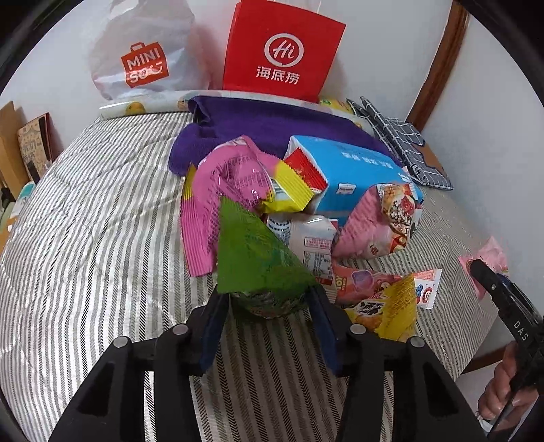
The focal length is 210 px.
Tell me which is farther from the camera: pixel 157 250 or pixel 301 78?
pixel 301 78

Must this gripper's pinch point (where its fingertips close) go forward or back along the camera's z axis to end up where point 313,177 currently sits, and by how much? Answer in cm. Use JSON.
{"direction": "forward", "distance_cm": 3.1}

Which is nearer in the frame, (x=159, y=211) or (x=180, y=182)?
(x=159, y=211)

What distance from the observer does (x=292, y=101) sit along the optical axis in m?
0.369

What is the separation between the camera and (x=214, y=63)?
0.374m

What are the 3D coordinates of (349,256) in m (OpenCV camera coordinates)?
(0.066, 0.017, 0.162)

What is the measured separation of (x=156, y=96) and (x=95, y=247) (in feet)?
1.061

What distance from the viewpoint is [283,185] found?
0.140 m

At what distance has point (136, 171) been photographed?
0.196m

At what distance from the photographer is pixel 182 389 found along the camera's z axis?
0.046 meters

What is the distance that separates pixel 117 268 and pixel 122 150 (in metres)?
0.198

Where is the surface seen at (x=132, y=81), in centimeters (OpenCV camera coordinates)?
(-26.1, -29.9, 25.4)

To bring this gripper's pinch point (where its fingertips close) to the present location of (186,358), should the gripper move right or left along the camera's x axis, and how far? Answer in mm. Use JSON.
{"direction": "left", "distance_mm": 29}

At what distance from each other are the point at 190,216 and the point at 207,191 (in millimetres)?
30

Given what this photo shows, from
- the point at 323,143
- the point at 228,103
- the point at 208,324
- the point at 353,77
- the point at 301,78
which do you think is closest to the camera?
the point at 208,324

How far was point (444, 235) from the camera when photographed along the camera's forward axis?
0.858 feet

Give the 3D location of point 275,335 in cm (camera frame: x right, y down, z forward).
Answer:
(0.5, 6.4, 12.4)

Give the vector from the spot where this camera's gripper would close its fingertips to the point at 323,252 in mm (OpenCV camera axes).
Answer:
(39, -23, 13)

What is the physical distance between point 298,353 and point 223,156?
0.458 ft

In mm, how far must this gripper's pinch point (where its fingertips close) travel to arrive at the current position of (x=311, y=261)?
36

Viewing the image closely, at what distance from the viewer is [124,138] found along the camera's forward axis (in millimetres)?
241

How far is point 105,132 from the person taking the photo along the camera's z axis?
0.807 ft

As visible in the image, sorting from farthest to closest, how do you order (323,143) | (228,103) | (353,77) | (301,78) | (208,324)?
(353,77) > (301,78) > (228,103) > (323,143) > (208,324)

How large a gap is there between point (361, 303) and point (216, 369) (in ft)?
0.330

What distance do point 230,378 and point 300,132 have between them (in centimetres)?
37.0

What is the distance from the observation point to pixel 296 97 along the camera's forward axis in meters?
0.402
